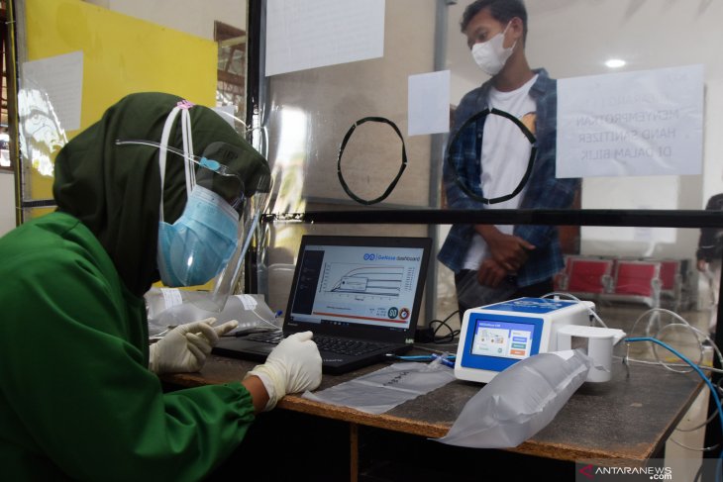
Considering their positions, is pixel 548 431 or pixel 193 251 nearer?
pixel 548 431

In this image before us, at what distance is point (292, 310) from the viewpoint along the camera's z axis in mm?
1401

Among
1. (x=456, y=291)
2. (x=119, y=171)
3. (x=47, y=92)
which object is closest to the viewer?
(x=119, y=171)

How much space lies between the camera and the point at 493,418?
64 centimetres

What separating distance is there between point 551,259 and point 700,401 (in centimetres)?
42

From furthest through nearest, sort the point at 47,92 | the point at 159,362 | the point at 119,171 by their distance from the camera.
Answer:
the point at 47,92
the point at 159,362
the point at 119,171

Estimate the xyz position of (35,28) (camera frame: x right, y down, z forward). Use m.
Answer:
(-1.16, -0.76, 1.93)

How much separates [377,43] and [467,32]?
0.80 feet

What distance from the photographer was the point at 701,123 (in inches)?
44.1

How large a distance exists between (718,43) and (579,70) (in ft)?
0.88

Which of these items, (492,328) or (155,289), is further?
(155,289)

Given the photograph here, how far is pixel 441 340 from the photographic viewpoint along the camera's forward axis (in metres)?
1.35

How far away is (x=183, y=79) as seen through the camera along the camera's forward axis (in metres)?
2.08

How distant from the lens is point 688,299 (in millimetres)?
1145

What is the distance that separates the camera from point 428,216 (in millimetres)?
1424

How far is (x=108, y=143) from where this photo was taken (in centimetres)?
85

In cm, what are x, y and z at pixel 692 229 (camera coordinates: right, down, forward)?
(70, -2, 113)

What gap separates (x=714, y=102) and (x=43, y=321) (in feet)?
4.13

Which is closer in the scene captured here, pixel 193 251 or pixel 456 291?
pixel 193 251

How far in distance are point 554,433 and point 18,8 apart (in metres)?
2.15

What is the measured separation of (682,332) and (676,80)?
534 millimetres

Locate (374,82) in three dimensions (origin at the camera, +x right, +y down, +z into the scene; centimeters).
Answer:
(4, -46, 158)

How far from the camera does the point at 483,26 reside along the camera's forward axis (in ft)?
4.53
